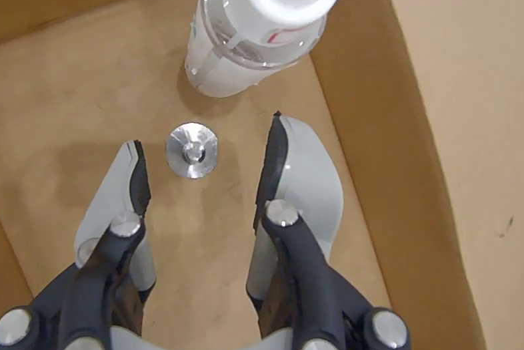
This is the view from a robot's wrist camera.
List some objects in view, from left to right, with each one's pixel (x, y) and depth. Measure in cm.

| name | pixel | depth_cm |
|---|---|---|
| round metal part | [126, 224] | 8.8 |
| round metal part | [191, 148] | 18.4 |
| round metal part | [281, 213] | 8.9 |
| round metal part | [389, 328] | 6.7 |

